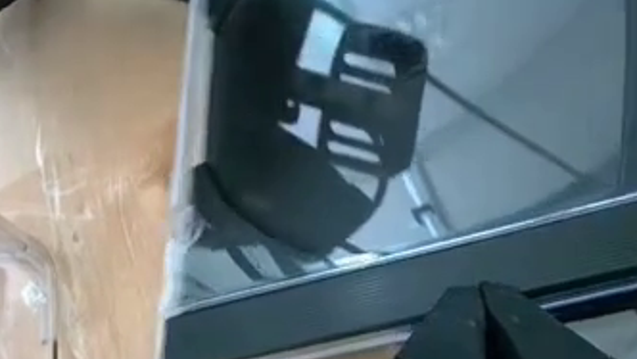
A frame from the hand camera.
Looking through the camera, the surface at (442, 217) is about 14.2 cm away.
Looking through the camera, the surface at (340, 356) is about 13.9 cm away.
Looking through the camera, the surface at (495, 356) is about 8.3 cm away.
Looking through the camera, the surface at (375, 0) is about 18.7 cm away.
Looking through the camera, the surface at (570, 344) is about 7.5 cm away.
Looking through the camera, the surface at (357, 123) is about 16.6 cm away.
